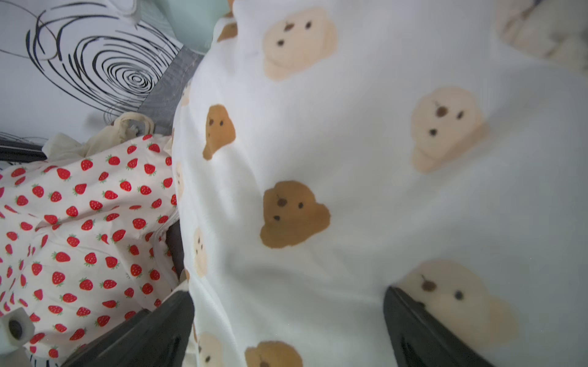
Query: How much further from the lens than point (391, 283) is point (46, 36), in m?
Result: 0.307 m
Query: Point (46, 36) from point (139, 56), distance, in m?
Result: 0.147 m
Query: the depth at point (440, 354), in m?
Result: 0.062 m
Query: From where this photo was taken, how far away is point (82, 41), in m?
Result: 0.420 m
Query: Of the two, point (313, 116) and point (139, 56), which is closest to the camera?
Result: point (313, 116)
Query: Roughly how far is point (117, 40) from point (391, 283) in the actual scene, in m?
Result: 0.621 m
